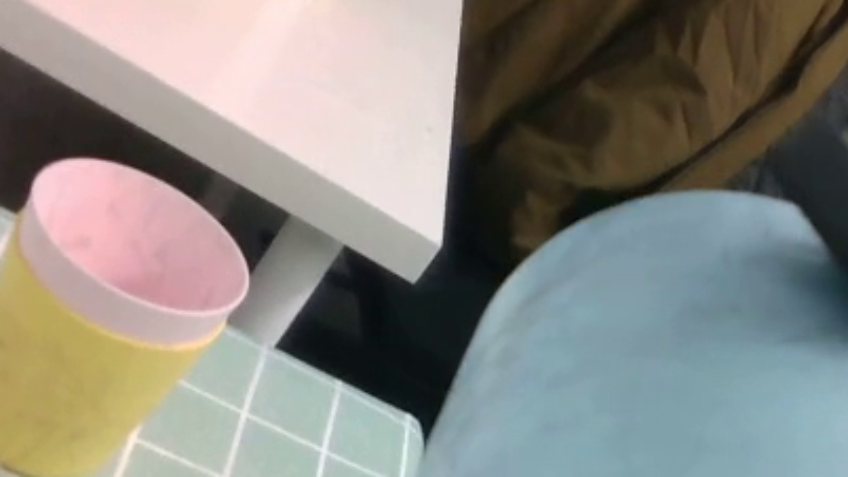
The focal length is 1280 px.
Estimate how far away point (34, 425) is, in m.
0.45
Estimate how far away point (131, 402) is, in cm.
45.5
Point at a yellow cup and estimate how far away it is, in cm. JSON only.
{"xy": [89, 319], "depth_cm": 41.9}
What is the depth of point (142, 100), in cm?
74.6
